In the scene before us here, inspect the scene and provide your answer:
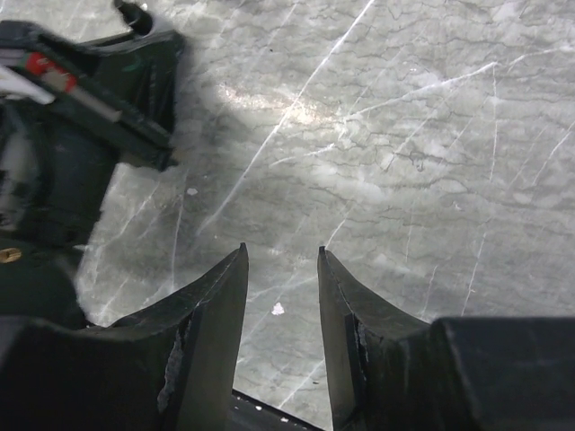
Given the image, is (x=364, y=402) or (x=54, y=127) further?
(x=54, y=127)

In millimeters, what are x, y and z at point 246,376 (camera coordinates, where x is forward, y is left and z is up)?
(262, 36, -122)

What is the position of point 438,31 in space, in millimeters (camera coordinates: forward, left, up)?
(213, -88, 111)

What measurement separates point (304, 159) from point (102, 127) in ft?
0.398

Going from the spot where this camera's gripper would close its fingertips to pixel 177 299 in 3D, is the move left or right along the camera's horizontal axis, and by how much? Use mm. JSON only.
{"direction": "left", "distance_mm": 25}

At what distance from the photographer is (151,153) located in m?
0.203

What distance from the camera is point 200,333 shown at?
0.256 feet

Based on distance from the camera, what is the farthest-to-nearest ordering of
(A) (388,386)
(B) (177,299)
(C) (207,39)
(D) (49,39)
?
(C) (207,39) > (D) (49,39) > (B) (177,299) > (A) (388,386)

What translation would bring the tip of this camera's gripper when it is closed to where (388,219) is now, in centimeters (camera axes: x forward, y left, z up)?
(7.9, -6.6, 1.5)

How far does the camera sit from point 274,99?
0.242 meters

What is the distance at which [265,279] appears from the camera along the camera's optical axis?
0.253 meters

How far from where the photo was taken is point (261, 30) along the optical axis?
0.240 metres

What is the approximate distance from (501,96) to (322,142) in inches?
4.34

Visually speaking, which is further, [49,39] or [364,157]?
[364,157]

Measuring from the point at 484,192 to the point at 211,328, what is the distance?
0.189 meters

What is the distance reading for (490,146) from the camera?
21.1 centimetres

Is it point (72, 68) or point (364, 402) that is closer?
point (364, 402)

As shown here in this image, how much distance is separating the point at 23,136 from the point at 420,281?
22.9cm

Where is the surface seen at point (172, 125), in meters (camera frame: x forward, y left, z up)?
(0.241, 0.083, 0.061)

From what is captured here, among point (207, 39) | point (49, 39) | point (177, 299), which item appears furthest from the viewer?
point (207, 39)

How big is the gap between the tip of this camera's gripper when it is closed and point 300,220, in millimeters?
95

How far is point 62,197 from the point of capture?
0.553 feet

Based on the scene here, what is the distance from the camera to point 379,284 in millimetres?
233

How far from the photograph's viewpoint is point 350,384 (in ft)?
0.204

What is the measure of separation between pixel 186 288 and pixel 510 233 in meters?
0.196

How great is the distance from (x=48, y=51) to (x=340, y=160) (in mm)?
163

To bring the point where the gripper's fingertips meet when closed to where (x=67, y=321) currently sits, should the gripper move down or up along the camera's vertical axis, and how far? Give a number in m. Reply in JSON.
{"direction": "down", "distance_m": 0.032}
